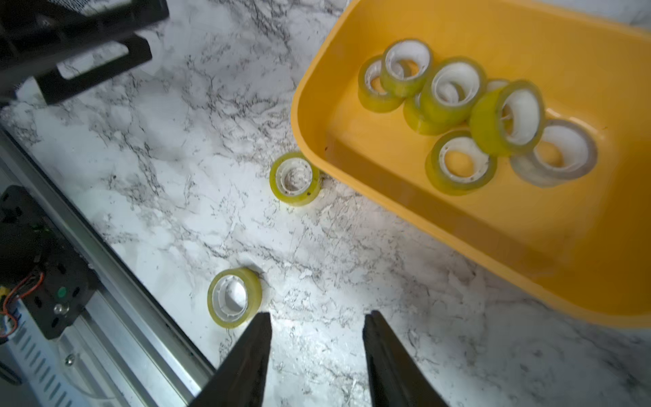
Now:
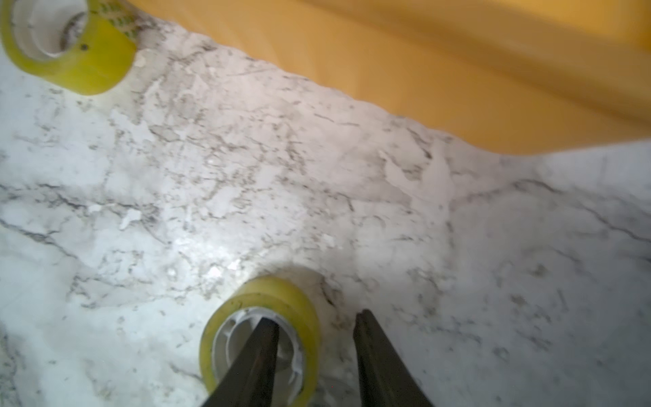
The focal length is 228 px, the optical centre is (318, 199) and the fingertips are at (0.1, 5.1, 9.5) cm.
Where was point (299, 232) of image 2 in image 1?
[398, 300]
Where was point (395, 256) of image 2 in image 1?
[451, 326]
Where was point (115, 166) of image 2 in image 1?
[301, 244]
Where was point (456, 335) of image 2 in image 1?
[485, 381]
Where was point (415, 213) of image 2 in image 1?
[464, 304]
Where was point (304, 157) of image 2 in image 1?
[404, 260]
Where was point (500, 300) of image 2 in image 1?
[513, 366]
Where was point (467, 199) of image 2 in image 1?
[495, 302]
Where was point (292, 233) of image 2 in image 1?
[393, 300]
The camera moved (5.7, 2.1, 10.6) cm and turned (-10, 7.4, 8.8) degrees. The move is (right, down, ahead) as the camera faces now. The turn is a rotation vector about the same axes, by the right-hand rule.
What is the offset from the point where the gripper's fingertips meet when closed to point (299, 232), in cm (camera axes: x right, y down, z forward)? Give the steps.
Same point in image 1: (398, 300)
Lens distortion: small
With the camera's turn undone = (398, 300) rotated by (10, -7.4, -8.8) degrees = (373, 243)
Shift in x = 373 - 299 = 74 px
Pixels from centre = 373 - 318 = 55 px
Depth = (focal length * move right - pixels from centre * move ahead) / shift = (228 * 5.7 - 55 * 10.6) / 74 = (1299.6 - 583) / 74 = 716.6 / 74 = 9.7 cm
Right of the camera = (x - centre x) * depth / focal length = (299 - 318) * 9.7 / 228 = -0.8 cm
Down from the camera = (y - centre y) * depth / focal length = (232 - 199) * 9.7 / 228 = 1.4 cm
Offset = (right, down, depth) - fingertips = (-0.8, 1.4, 9.7) - (0.1, 5.1, 9.5) = (-0.9, -3.7, 0.2) cm
Between the fingers? no
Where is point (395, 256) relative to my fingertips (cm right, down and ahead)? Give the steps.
Same point in image 1: (451, 326)
Lens distortion: small
With the camera's turn undone = (451, 326) rotated by (10, -7.4, -8.8) degrees = (419, 256)
Shift in x = 419 - 395 = 24 px
Pixels from centre = 419 - 318 = 101 px
Depth = (focal length * move right - pixels from centre * move ahead) / shift = (228 * 5.7 - 101 * 10.6) / 24 = (1299.6 - 1070.6) / 24 = 229 / 24 = 9.5 cm
Right of the camera ~ 3.2 cm
Down from the camera ~ 2.2 cm
Offset = (right, down, depth) - fingertips = (3.2, 2.2, 9.5) - (0.1, 5.1, 9.5) = (3.1, -2.9, 0.0) cm
Between the fingers? no
